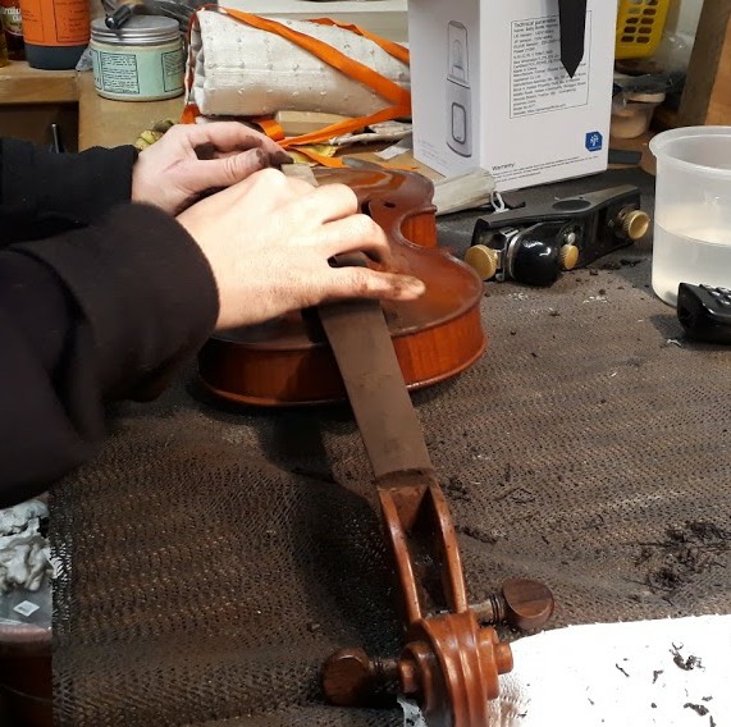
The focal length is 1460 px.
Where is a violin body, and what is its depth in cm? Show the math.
Pixel: (411, 323)
Edges: (227, 399), (447, 254)
Apparent size = √((447 - 227)² + (399 - 254)²) = 263 px
Real size ≈ 17.7 cm
Distance from the camera = focal length × real size / apparent size = 1460 × 17.7 / 263 = 98.3 cm
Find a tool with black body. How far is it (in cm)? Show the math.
Pixel: (556, 236)
Edges: (465, 260), (645, 213)
Apparent size = √((645 - 465)² + (260 - 213)²) = 186 px
Real size ≈ 15.3 cm
Distance from the camera = focal length × real size / apparent size = 1460 × 15.3 / 186 = 120.1 cm
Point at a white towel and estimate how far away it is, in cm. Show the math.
Pixel: (281, 69)
Edges: (188, 62), (409, 82)
Apparent size = √((409 - 188)² + (82 - 62)²) = 222 px
Real size ≈ 22.8 cm
Distance from the camera = focal length × real size / apparent size = 1460 × 22.8 / 222 = 149.9 cm
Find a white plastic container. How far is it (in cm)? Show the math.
Pixel: (137, 59)
Edges: (91, 58), (183, 60)
Apparent size = √((183 - 91)² + (60 - 58)²) = 92 px
Real size ≈ 10.7 cm
Distance from the camera = focal length × real size / apparent size = 1460 × 10.7 / 92 = 169.8 cm
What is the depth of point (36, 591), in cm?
90.7
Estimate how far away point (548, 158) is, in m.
1.43
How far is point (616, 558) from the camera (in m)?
0.87
